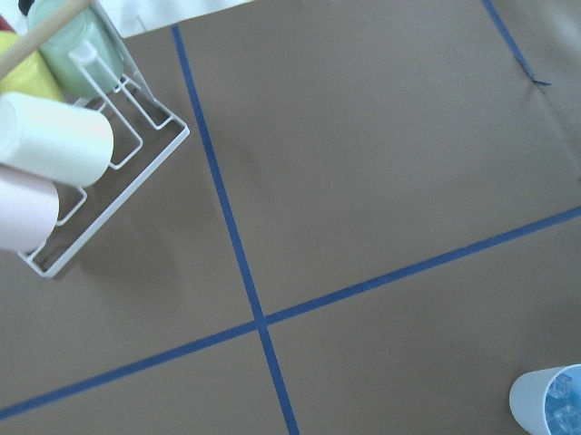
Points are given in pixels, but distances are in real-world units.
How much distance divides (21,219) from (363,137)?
1.190ft

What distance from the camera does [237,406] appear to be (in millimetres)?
422

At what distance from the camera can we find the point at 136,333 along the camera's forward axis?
446mm

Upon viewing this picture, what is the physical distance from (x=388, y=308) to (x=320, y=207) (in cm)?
13.3

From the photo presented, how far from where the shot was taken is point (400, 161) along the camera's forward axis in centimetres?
49.4

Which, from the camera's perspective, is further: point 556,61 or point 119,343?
point 556,61

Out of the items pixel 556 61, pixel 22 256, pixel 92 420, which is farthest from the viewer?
pixel 556 61

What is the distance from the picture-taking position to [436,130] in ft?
1.65

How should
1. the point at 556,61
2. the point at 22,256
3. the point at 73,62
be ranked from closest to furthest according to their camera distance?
the point at 73,62
the point at 22,256
the point at 556,61

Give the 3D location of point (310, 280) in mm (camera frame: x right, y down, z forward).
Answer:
(21, 66, 456)

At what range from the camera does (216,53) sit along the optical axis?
54.2 cm

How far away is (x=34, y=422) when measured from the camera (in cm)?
42.3

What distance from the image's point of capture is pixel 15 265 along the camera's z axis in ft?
1.54

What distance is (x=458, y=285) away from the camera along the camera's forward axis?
451mm

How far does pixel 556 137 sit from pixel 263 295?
38.9cm

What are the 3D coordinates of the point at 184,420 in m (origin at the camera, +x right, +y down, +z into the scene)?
(-0.106, 0.200, 0.420)

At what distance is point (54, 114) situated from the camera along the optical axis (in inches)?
14.23

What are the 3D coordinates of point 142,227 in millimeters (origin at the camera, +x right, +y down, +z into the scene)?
(-168, 8, 479)

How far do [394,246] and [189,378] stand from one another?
0.844ft

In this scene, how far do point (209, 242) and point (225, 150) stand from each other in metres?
0.11

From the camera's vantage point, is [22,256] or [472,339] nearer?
[472,339]

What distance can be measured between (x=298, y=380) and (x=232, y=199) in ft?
0.68

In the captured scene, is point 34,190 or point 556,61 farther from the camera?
point 556,61
